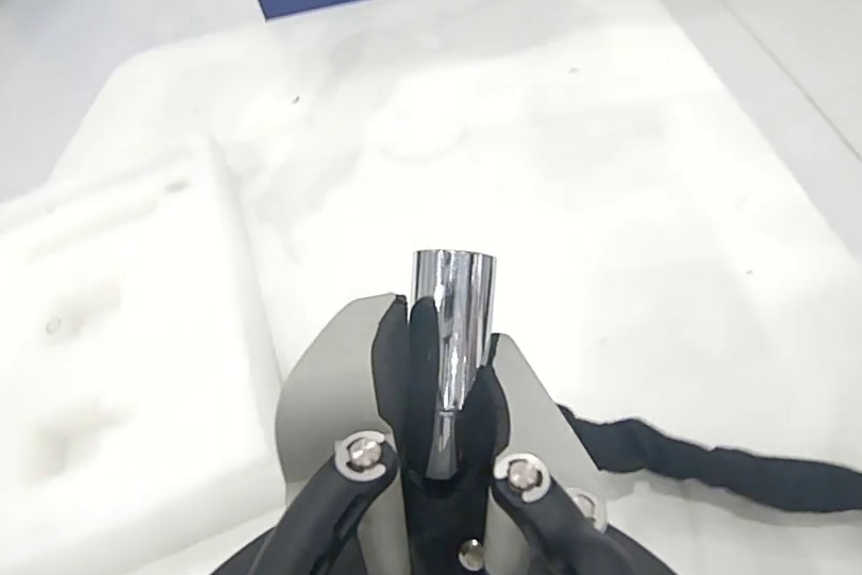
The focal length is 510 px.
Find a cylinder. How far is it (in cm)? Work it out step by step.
Position in the image: (453, 282)
Edge pixels: (441, 479), (454, 250)
Size in the image = √((454 - 441)² + (479 - 250)²) = 229 px
Physical size ≈ 5.1 cm
Depth = focal length × physical size / size in the image = 510 × 5.1 / 229 = 11.4 cm
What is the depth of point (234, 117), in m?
0.470
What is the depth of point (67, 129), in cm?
175.1
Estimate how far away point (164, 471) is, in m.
0.227
